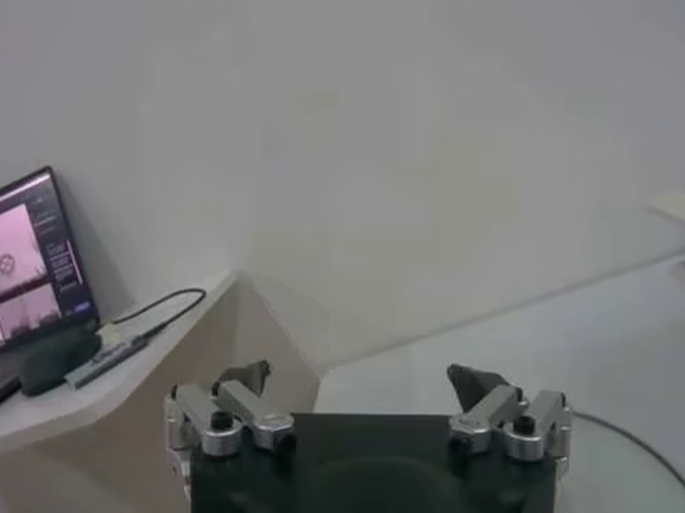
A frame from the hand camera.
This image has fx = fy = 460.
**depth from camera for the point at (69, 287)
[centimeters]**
68.6 centimeters.

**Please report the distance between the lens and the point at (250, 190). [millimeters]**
671 millimeters.

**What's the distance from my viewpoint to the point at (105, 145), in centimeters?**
67.8 centimeters.

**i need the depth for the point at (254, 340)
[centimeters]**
74.2 centimeters.

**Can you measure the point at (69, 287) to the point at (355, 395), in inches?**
17.9 inches.

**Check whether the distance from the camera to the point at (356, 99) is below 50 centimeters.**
No.

